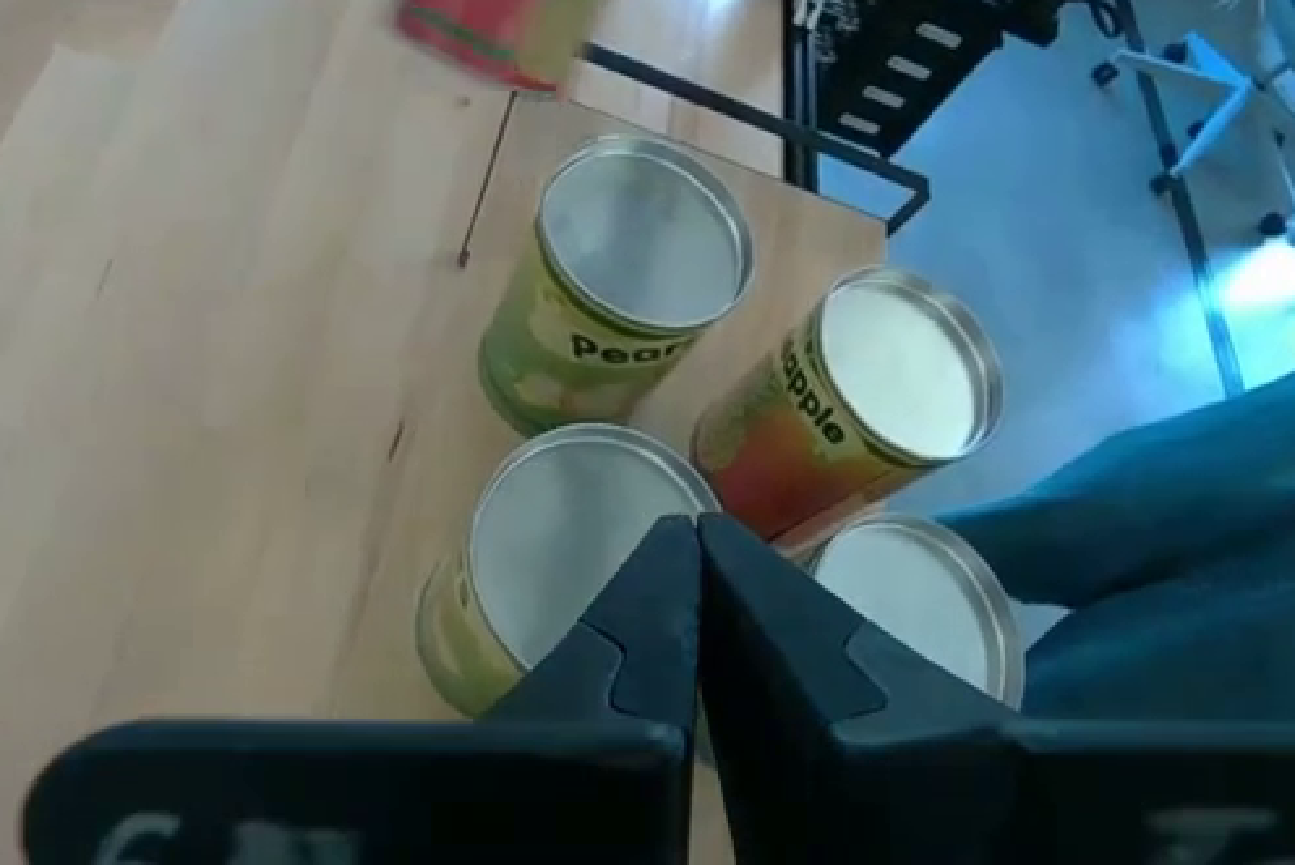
[request] If the orange pineapple can at (868, 403) were pushed sideways until it fit snugly against the green can at (635, 267), which way would it travel in the photo, left or right?
[reply] left
[request] Facing the camera, which way do I nudge the green can at (635, 267) so it gets nearer the orange pineapple can at (868, 403), my right or left?
[reply] left
